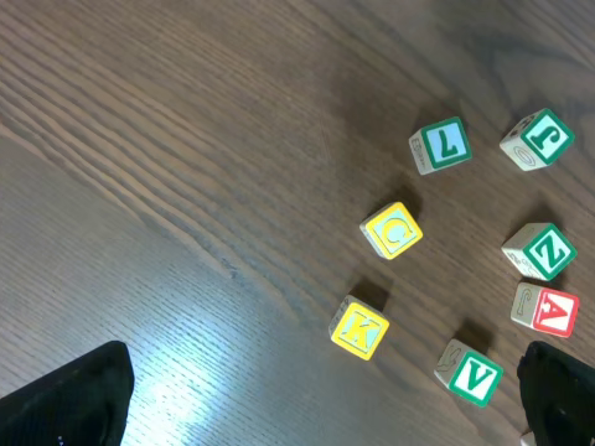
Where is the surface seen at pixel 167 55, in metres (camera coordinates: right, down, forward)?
(-0.094, -0.123, 0.300)

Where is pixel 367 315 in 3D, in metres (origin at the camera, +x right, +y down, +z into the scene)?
(0.047, 0.061, 0.266)

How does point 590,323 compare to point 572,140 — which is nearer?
point 572,140

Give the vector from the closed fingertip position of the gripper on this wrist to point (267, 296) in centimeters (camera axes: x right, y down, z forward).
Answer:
(-2.7, 2.0, 20.2)

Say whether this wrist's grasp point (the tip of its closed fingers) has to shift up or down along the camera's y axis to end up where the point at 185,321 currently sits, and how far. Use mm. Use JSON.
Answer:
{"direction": "down", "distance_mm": 38}

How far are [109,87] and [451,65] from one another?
0.25m

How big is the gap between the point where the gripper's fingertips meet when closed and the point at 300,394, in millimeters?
221

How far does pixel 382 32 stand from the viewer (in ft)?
0.98

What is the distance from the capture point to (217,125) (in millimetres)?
299

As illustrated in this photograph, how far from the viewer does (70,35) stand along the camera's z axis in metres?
0.30

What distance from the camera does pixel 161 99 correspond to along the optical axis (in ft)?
0.98

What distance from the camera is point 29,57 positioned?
301 millimetres

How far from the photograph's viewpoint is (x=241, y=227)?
29.8cm

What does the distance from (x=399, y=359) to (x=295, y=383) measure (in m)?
0.08

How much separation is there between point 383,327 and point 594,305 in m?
0.17

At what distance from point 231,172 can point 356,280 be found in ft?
0.40

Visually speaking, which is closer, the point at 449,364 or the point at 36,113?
the point at 449,364

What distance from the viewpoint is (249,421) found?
0.30 meters

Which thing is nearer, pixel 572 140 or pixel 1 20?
pixel 572 140

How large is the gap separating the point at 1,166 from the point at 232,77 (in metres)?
0.18

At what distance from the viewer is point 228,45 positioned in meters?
0.30

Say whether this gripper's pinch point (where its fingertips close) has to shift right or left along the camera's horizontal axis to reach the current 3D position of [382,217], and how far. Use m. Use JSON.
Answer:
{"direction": "right", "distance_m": 0.052}

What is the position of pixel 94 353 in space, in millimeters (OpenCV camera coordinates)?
(-42, 27, 85)

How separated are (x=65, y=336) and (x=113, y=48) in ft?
0.69

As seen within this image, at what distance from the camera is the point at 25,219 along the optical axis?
0.984ft
